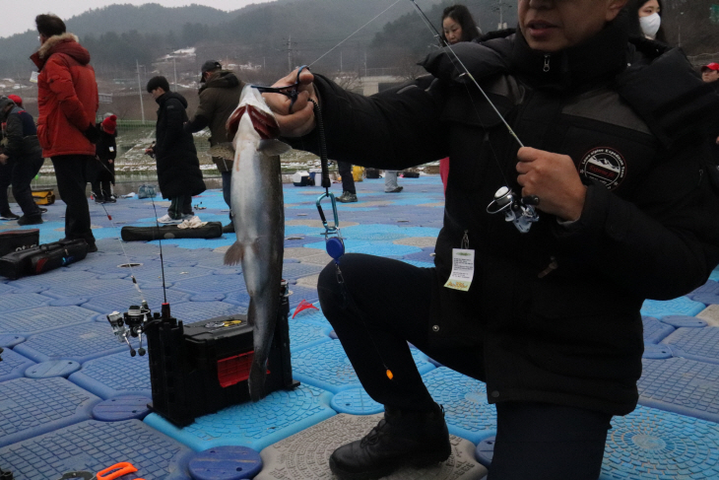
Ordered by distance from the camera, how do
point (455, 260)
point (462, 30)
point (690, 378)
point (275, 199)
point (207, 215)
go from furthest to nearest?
point (207, 215) > point (462, 30) > point (690, 378) > point (455, 260) > point (275, 199)

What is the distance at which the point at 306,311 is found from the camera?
374 centimetres

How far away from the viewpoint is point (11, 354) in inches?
120

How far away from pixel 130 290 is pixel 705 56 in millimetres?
55281

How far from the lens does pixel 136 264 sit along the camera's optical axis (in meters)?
5.59

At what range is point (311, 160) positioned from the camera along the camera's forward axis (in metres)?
32.2

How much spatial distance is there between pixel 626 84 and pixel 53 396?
8.78 ft

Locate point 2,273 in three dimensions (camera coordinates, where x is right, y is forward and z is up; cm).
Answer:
(-346, 517, -32)

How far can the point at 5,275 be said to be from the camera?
16.9 feet

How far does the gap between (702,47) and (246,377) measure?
6242 cm

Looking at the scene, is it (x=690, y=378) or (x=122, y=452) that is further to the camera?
(x=690, y=378)

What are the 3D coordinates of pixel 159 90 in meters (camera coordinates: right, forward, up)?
(-2.86, 7.62, 2.14)

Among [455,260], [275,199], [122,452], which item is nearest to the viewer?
[275,199]

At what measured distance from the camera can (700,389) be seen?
2.46m

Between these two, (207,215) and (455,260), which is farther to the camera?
(207,215)

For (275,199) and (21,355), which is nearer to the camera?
(275,199)

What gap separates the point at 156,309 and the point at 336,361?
1612mm

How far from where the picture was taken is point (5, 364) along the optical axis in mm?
2906

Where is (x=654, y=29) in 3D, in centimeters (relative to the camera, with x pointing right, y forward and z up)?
(165, 299, 118)

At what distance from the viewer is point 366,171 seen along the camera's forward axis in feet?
60.9

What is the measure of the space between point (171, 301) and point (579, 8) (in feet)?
11.2

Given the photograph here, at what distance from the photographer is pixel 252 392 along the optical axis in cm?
150

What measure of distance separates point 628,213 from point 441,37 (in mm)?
887
